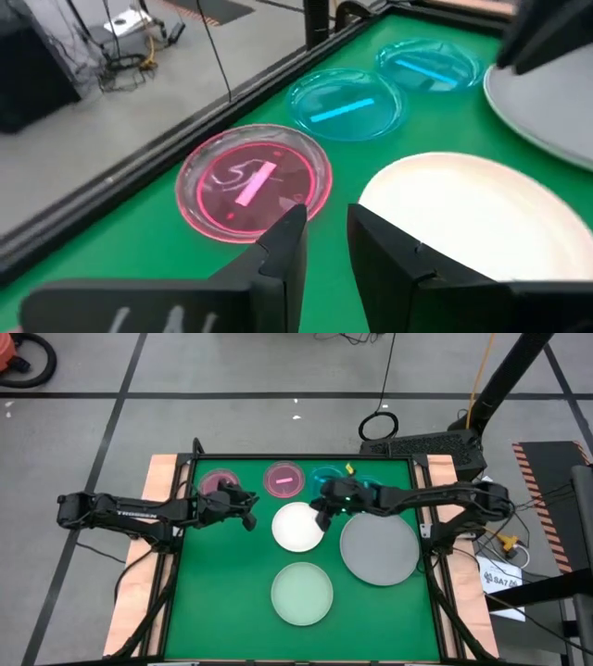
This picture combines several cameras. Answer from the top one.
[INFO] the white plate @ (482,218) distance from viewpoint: 27.4 cm.
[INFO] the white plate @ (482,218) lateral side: Right.
